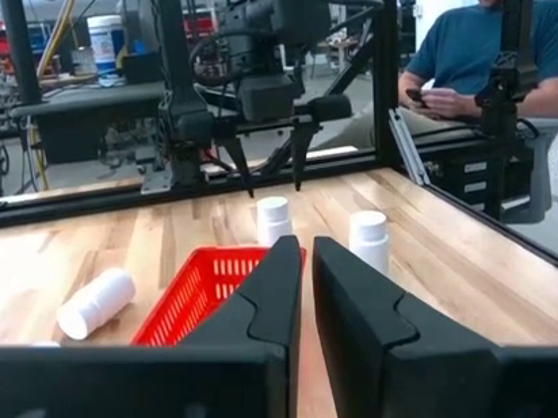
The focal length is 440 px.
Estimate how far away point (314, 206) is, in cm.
67.1
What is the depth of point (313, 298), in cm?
9.5
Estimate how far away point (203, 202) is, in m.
0.731
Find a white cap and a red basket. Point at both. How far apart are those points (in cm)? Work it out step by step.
White cap: pixel (366, 221), depth ≈ 43.8 cm
Red basket: pixel (216, 269), depth ≈ 44.0 cm
Offset in the image plane ≈ 15.8 cm
Depth offset = 44.0 − 43.8 = 0.2 cm
Total distance = √(offset in the image plane² + depth offset²) = √(15.8² + 0.2²) = 15.8 cm
